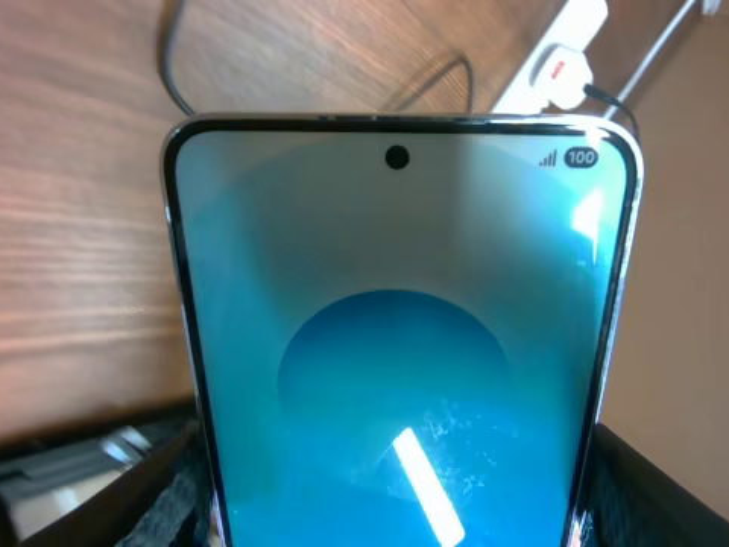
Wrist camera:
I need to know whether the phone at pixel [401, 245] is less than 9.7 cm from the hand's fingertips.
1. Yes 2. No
1

